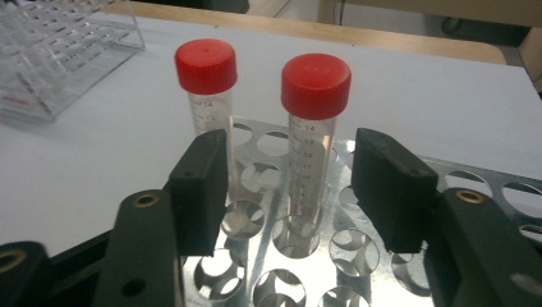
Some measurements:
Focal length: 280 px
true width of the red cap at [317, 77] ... 2.0cm
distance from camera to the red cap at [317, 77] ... 8.1cm
